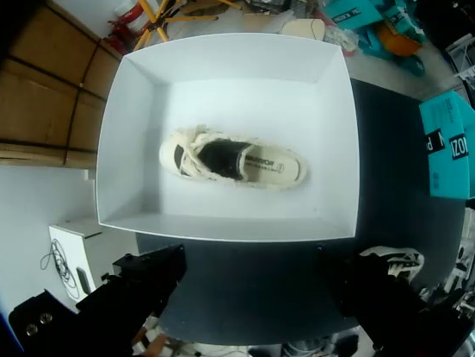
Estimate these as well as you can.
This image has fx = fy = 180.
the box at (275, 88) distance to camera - 342 mm
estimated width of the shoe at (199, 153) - 76 mm
